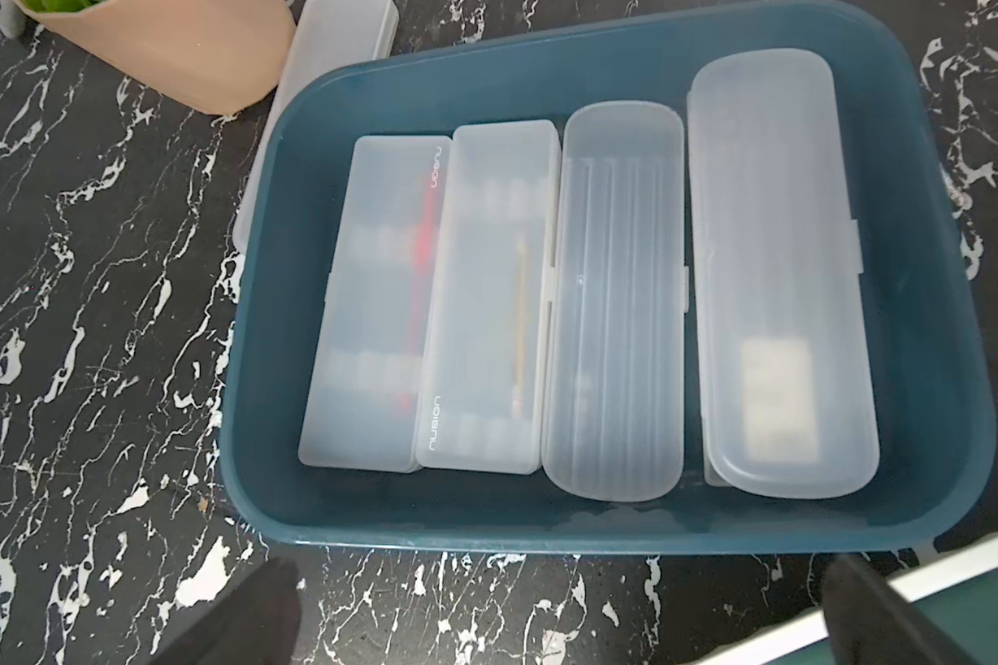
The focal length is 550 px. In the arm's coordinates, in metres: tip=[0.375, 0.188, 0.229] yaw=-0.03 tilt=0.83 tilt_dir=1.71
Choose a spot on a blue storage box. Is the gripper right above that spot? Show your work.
Blue storage box: pixel (566, 529)
Where the gripper would land: (633, 525)
Offset right in the image ≈ -0.029 m
Offset up in the image ≈ -0.001 m
Image right, in the arm's axes = (cos(yaw), sin(yaw)) = (cos(-0.03), sin(-0.03)) = (1.000, -0.030)
Image up, in the arm's axes = (-sin(yaw), cos(yaw)) = (0.030, 1.000)
Move = offset right * image right + offset up * image up = -0.029 * (1.000, -0.030) + (-0.001) * (0.030, 1.000) = (-0.029, 0.000) m
Goal = tip + move = (0.375, 0.188) + (-0.029, 0.000) = (0.346, 0.188) m
Length of the move = sqrt((-0.029)^2 + 0.000^2) = 0.029 m
Lined up (within 0.02 m)? 0.029 >= 0.02, so no
